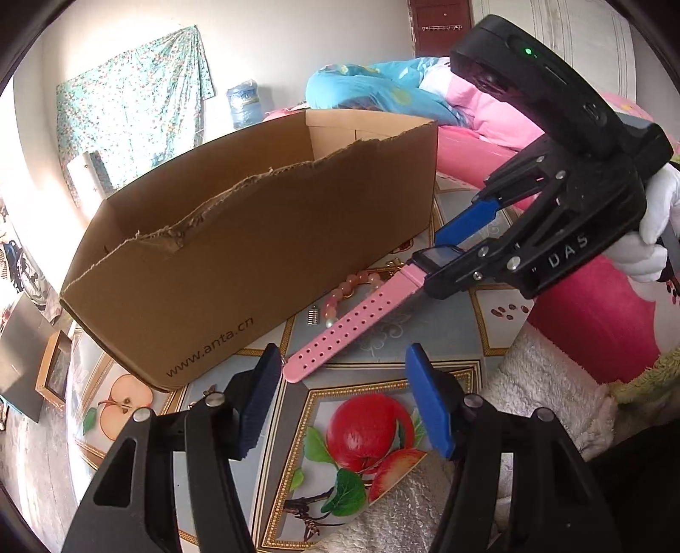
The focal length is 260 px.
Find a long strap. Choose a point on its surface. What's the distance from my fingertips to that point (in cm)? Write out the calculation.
Where the fingertips would meet: pixel (340, 355), depth ≈ 13.1 cm
Long strap: pixel (352, 323), depth ≈ 16.2 cm
Ahead = object depth - fingertip depth = 16.2 - 13.1 = 3.1 cm
Right of the fingertips ≈ 0.8 cm
Down from the fingertips ≈ -1.2 cm
Distance = sqrt(ahead^2 + right^2 + down^2) = sqrt(3.1^2 + 0.8^2 + (-1.2)^2) = 3.4 cm
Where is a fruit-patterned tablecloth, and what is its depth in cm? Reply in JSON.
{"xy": [425, 332], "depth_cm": 17.7}
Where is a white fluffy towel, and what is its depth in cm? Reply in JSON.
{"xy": [552, 383], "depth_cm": 13.2}
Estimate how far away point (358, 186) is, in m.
0.169
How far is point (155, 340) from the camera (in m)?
0.127
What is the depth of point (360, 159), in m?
0.156
